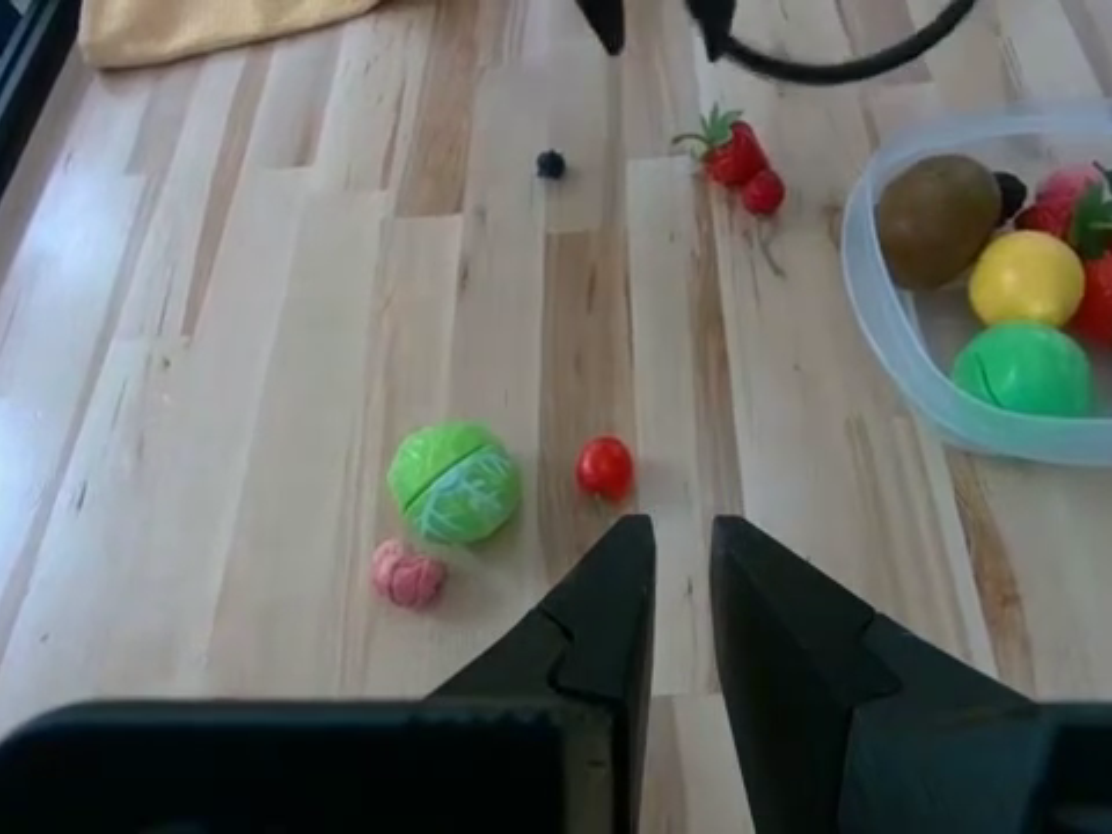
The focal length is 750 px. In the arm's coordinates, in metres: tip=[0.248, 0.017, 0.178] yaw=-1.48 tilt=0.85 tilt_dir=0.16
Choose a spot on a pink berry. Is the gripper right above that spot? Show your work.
Pink berry: at (411, 575)
Spot straight below the gripper: (698, 721)
Gap right in the picture ≈ -0.108 m
Gap up in the picture ≈ 0.051 m
Picture right, in the arm's axes = (cos(yaw), sin(yaw)) = (cos(-1.48), sin(-1.48)) = (0.091, -0.996)
Picture up, in the arm's axes = (-sin(yaw), cos(yaw)) = (0.996, 0.091)
Move = gap right × picture right + gap up × picture up = -0.108 × (0.091, -0.996) + 0.051 × (0.996, 0.091) = (0.041, 0.112) m
Target = tip + move = (0.248, 0.017) + (0.041, 0.112) = (0.289, 0.129) m
Distance to move = √(0.041² + 0.112²) = 0.119 m
Lined up (within 0.02 m)? 0.119 ≥ 0.02, so no
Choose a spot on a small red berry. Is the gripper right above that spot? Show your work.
Small red berry: at (603, 466)
Spot straight below the gripper: (698, 721)
Gap right in the picture ≈ -0.035 m
Gap up in the picture ≈ 0.094 m
Picture right, in the arm's axes = (cos(yaw), sin(yaw)) = (cos(-1.48), sin(-1.48)) = (0.091, -0.996)
Picture up, in the arm's axes = (-sin(yaw), cos(yaw)) = (0.996, 0.091)
Move = gap right × picture right + gap up × picture up = -0.035 × (0.091, -0.996) + 0.094 × (0.996, 0.091) = (0.090, 0.043) m
Target = tip + move = (0.248, 0.017) + (0.090, 0.043) = (0.338, 0.060) m
Distance to move = √(0.090² + 0.043²) = 0.100 m
Lined up (within 0.02 m)? 0.100 ≥ 0.02, so no
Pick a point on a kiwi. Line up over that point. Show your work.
Kiwi: at (939, 209)
Spot straight below the gripper: (698, 721)
Gap right in the picture ≈ 0.109 m
Gap up in the picture ≈ 0.195 m
Picture right, in the arm's axes = (cos(yaw), sin(yaw)) = (cos(-1.48), sin(-1.48)) = (0.091, -0.996)
Picture up, in the arm's axes = (-sin(yaw), cos(yaw)) = (0.996, 0.091)
Move = gap right × picture right + gap up × picture up = 0.109 × (0.091, -0.996) + 0.195 × (0.996, 0.091) = (0.204, -0.091) m
Target = tip + move = (0.248, 0.017) + (0.204, -0.091) = (0.452, -0.074) m
Distance to move = √(0.204² + (-0.091)²) = 0.223 m
Lined up before moving (within 0.02 m)? 0.223 ≥ 0.02, so no
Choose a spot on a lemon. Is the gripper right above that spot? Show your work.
Lemon: at (1032, 276)
Spot straight below the gripper: (698, 721)
Gap right in the picture ≈ 0.145 m
Gap up in the picture ≈ 0.166 m
Picture right, in the arm's axes = (cos(yaw), sin(yaw)) = (cos(-1.48), sin(-1.48)) = (0.091, -0.996)
Picture up, in the arm's axes = (-sin(yaw), cos(yaw)) = (0.996, 0.091)
Move = gap right × picture right + gap up × picture up = 0.145 × (0.091, -0.996) + 0.166 × (0.996, 0.091) = (0.179, -0.129) m
Target = tip + move = (0.248, 0.017) + (0.179, -0.129) = (0.427, -0.112) m
Distance to move = √(0.179² + (-0.129)²) = 0.221 m
Lined up (within 0.02 m)? 0.221 ≥ 0.02, so no
